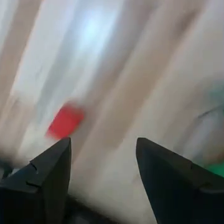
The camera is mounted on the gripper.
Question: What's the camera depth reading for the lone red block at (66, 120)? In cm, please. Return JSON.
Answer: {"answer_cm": 28}

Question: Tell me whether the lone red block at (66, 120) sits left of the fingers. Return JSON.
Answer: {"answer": true}

